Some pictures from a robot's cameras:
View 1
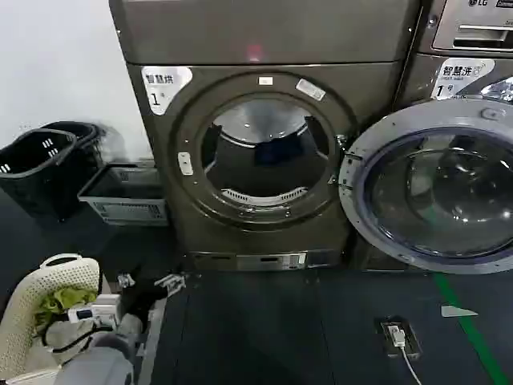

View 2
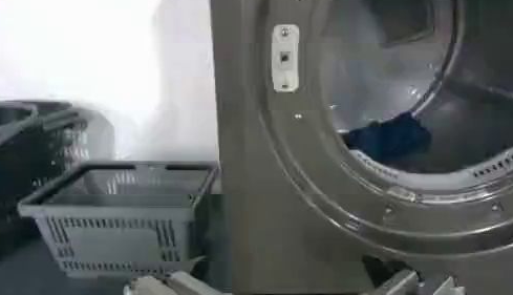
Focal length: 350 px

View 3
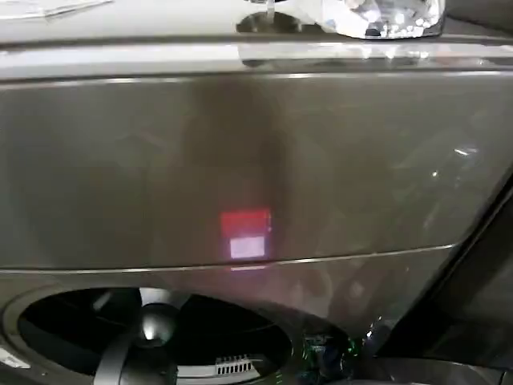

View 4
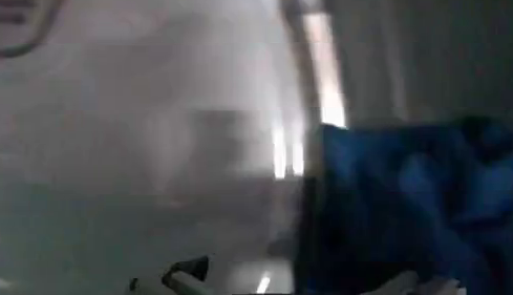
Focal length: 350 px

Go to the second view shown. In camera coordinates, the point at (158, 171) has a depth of 0.092 m.
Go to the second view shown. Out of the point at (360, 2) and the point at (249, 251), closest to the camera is the point at (249, 251).
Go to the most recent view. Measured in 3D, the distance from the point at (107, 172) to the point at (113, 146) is 0.013 m.
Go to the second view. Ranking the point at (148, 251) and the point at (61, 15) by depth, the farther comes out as the point at (61, 15).
